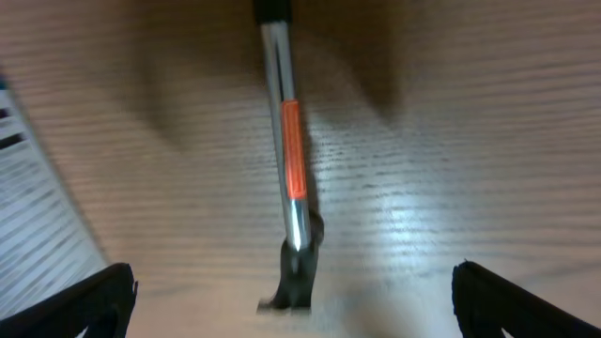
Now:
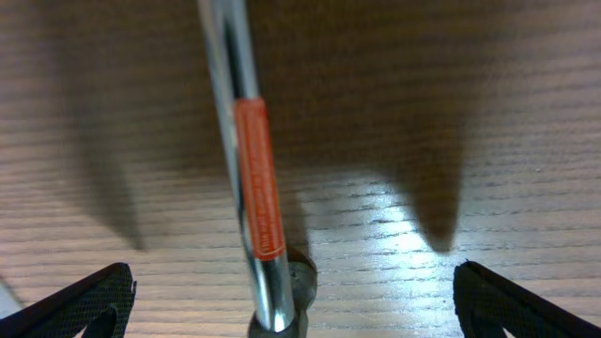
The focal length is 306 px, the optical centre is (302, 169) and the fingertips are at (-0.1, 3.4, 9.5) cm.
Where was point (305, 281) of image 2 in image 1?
[316, 228]
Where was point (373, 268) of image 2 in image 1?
[364, 222]
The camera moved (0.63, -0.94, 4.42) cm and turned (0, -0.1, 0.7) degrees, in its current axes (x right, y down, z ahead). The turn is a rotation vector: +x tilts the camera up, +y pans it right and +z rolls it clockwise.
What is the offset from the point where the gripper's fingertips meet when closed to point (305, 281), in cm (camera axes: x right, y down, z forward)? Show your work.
In image 1: (316, 228)
Lens distortion: small
Without the rotation = (316, 228) rotated by (0, 0.1, -0.7) degrees = (317, 228)
Parallax in y = 228 - 281 = -53 px
Pixels from centre = 228 - 169 = 59 px
Depth = (focal length * move down - pixels from centre * move ahead) / parallax = (306 * (-0.94) - 59 * 4.42) / (-53) = (-287.64 - 260.78) / (-53) = -548.42 / (-53) = 10.3 cm
Right of the camera = (x - centre x) * depth / focal length = (305 - 302) * 10.3 / 306 = 0.1 cm
Down from the camera = (y - centre y) * depth / focal length = (281 - 169) * 10.3 / 306 = 3.8 cm
From the fingertips = (right, down, depth) - fingertips = (0.1, 3.8, 10.3) - (-0.1, 3.4, 9.5) = (0.2, 0.4, 0.8) cm
Between the fingers? maybe
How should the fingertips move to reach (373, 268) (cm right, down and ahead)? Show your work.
In image 1: (364, 222)
Lens distortion: small
Without the rotation = (364, 222) rotated by (0, 0.1, -0.7) degrees = (365, 221)
Parallax in y = 221 - 268 = -47 px
Pixels from centre = 221 - 169 = 52 px
Depth = (focal length * move down - pixels from centre * move ahead) / parallax = (306 * (-0.94) - 52 * 4.42) / (-47) = (-287.64 - 229.84) / (-47) = -517.48 / (-47) = 11.0 cm
Right of the camera = (x - centre x) * depth / focal length = (373 - 302) * 11.0 / 306 = 2.6 cm
Down from the camera = (y - centre y) * depth / focal length = (268 - 169) * 11.0 / 306 = 3.6 cm
From the fingertips = (right, down, depth) - fingertips = (2.6, 3.6, 11.0) - (-0.1, 3.4, 9.5) = (2.7, 0.2, 1.5) cm
Between the fingers? maybe
